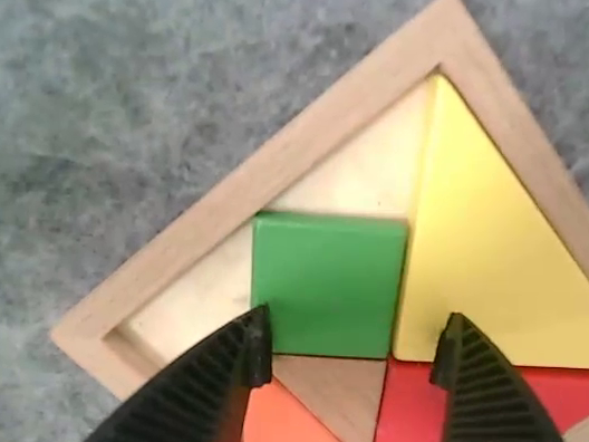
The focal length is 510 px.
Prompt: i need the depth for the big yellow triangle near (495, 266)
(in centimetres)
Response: 12.7 centimetres.

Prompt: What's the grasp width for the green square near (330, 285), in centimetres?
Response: 3.7 centimetres.

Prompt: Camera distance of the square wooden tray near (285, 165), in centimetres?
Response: 11.8 centimetres.

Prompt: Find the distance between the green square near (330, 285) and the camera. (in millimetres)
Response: 127 millimetres.

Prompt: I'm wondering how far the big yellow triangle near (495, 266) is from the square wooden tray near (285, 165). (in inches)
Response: 2.3 inches.

